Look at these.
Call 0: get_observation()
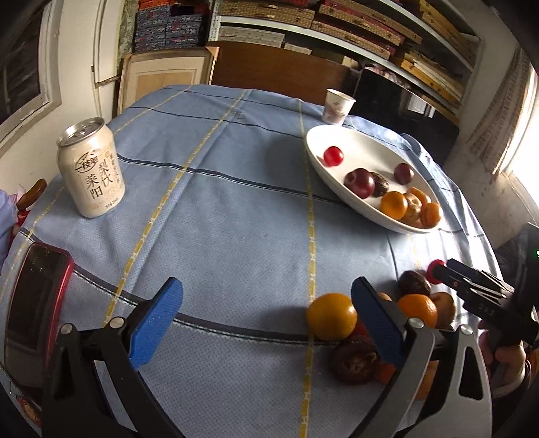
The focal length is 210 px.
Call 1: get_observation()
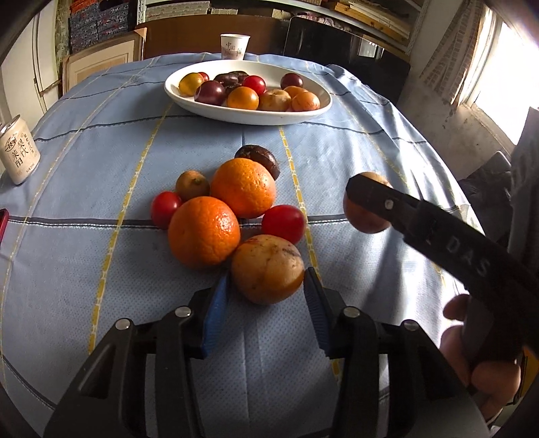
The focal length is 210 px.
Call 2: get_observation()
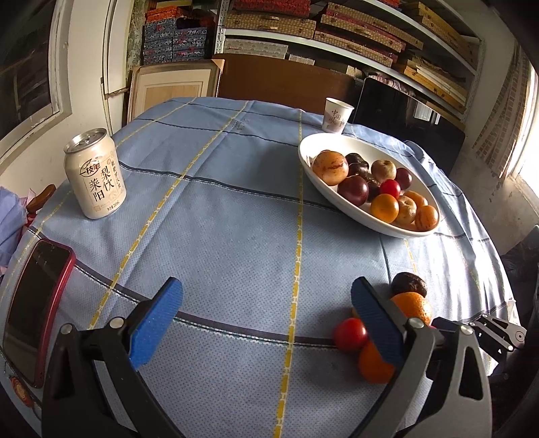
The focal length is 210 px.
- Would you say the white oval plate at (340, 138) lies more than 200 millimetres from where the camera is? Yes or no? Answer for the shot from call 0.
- yes
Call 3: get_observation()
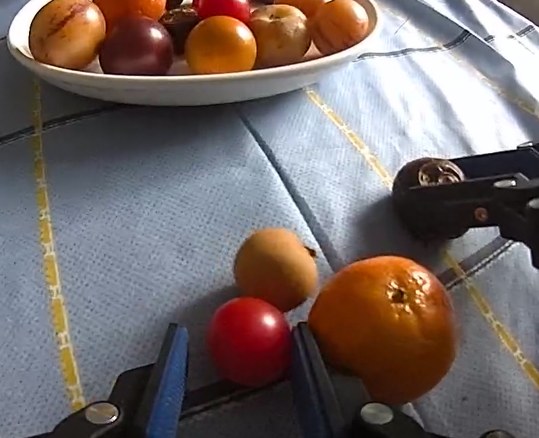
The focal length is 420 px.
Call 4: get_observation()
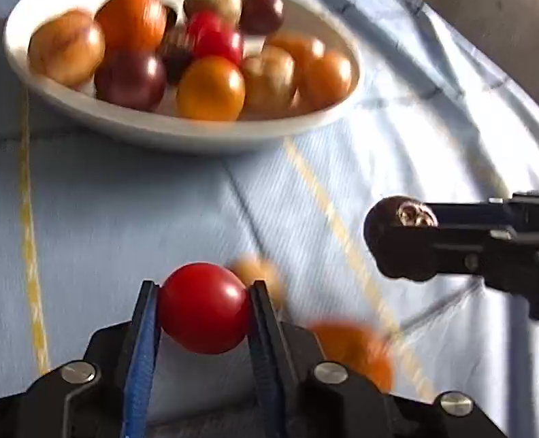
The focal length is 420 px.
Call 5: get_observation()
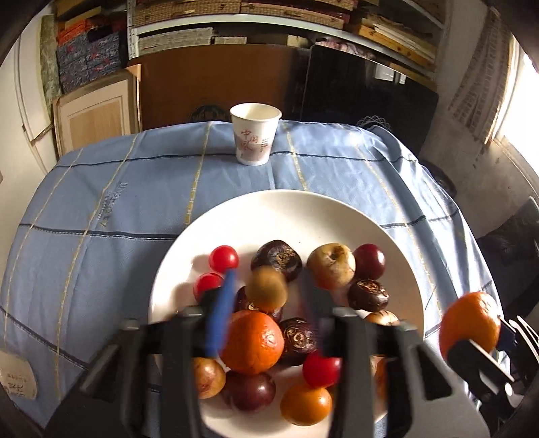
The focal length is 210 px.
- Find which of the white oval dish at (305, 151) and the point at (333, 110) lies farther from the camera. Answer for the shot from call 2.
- the point at (333, 110)
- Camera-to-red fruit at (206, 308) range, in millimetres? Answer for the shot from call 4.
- 110 millimetres
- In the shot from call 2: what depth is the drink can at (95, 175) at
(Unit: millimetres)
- 148 millimetres
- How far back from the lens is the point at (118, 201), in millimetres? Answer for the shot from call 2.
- 193 millimetres
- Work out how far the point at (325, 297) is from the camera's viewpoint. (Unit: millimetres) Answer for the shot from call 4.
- 198 millimetres
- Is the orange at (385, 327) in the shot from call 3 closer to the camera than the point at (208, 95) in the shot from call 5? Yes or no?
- yes
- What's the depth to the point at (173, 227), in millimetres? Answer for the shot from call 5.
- 228 millimetres
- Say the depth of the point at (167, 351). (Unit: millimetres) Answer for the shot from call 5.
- 54 millimetres
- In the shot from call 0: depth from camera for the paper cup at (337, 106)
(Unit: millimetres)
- 411 millimetres
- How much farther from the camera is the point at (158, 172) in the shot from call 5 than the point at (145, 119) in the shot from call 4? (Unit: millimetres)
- 101 millimetres
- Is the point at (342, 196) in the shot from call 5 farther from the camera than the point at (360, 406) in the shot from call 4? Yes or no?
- yes
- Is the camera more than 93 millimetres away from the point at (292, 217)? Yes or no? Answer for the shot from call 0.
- yes
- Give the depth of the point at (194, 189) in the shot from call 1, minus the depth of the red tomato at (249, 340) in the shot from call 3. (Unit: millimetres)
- 33 millimetres
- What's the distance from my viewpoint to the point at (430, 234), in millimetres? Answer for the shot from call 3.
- 167 millimetres
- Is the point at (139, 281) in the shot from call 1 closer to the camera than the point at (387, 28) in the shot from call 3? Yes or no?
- yes
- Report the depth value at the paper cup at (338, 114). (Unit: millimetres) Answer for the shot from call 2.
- 424 millimetres
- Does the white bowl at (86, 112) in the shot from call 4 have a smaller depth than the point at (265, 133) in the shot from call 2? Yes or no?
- yes
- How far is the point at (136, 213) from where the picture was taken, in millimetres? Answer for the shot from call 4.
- 196 millimetres
